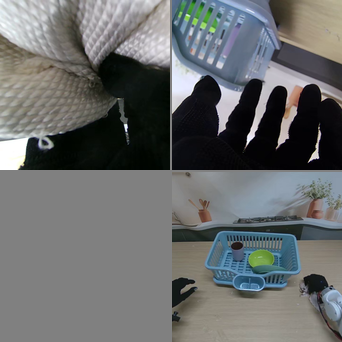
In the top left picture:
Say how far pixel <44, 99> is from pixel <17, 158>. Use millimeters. 558 mm
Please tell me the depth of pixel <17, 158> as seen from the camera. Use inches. 20.0 in
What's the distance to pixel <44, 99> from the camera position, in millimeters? 67 mm
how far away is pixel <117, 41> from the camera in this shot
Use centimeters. 7.1 cm
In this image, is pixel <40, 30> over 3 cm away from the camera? yes
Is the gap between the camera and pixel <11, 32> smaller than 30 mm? no
